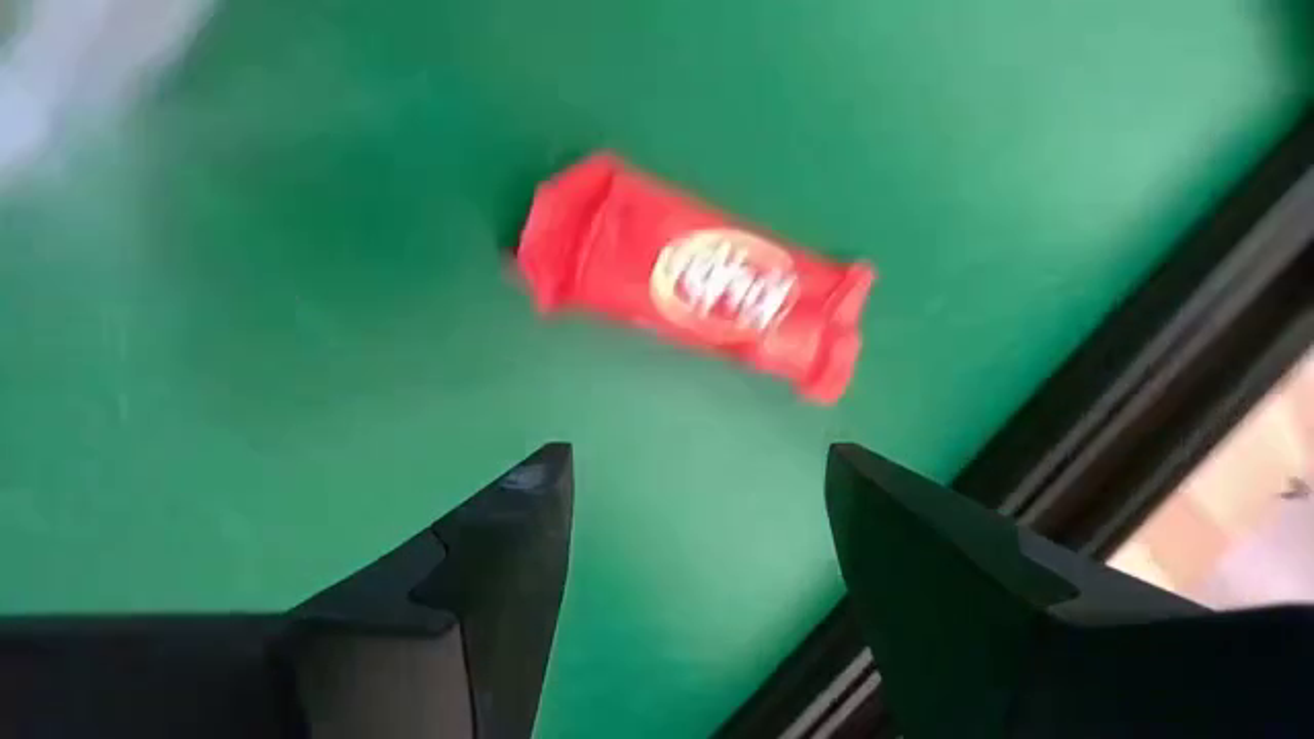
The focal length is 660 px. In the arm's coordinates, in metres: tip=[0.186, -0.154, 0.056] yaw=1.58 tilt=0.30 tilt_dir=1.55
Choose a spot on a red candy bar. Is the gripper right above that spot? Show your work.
Red candy bar: pixel (631, 253)
Going straight down, the gripper lands at: (614, 343)
Gap right in the picture ≈ 0.003 m
Gap up in the picture ≈ 0.024 m
Picture right, in the arm's axes = (cos(yaw), sin(yaw)) = (cos(1.58), sin(1.58)) = (-0.009, 1.000)
Picture up, in the arm's axes = (-sin(yaw), cos(yaw)) = (-1.000, -0.009)
Move = gap right * picture right + gap up * picture up = 0.003 * (-0.009, 1.000) + 0.024 * (-1.000, -0.009) = (-0.024, 0.003) m
Target = tip + move = (0.186, -0.154) + (-0.024, 0.003) = (0.162, -0.151) m
Length of the move = sqrt((-0.024)^2 + 0.003^2) = 0.024 m
Lined up (within 0.02 m)? 0.024 >= 0.02, so no
